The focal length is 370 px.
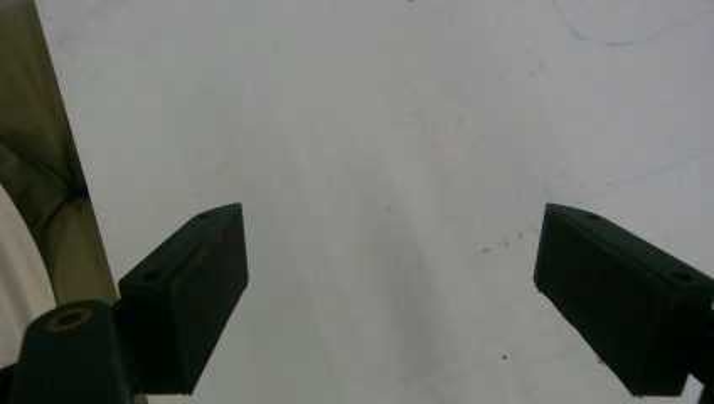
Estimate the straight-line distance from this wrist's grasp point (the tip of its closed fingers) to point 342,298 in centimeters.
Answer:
9.9

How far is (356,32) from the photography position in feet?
0.716

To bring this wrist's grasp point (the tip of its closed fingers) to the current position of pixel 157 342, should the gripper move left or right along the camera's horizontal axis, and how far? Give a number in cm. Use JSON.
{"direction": "left", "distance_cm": 4.4}

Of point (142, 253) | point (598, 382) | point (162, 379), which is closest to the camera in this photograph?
point (162, 379)

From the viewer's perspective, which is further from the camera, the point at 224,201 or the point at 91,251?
the point at 91,251

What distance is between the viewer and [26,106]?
0.326 metres

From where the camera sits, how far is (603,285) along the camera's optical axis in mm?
76

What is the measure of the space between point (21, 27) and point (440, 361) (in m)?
0.443

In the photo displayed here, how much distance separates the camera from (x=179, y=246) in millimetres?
75

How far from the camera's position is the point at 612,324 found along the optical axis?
0.074 meters

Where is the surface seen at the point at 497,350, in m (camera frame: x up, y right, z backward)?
(-0.078, 0.073, -0.189)

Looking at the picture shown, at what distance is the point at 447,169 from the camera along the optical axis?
20.4 cm

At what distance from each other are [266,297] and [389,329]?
6.9 cm

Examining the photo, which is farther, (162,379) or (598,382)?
(598,382)

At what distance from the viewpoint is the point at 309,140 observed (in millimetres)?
212

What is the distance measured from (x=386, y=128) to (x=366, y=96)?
0.074 feet

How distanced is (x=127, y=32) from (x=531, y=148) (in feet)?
0.836

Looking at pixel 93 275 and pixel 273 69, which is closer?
pixel 273 69

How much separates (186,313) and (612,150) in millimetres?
221

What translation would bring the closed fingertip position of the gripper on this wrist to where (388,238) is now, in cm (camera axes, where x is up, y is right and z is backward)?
(-1.4, 0.8, -8.9)

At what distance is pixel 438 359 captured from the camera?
0.191 m

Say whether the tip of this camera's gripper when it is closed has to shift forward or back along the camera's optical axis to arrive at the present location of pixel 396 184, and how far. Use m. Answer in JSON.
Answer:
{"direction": "forward", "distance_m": 0.092}

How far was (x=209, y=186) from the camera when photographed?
213mm

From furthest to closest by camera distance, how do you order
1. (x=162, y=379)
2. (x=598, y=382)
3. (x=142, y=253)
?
(x=142, y=253)
(x=598, y=382)
(x=162, y=379)

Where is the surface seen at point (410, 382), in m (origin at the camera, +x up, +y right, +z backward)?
(-0.095, 0.028, -0.190)

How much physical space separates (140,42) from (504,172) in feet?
0.766

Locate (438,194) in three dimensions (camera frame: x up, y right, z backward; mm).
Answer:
(4, 45, -202)
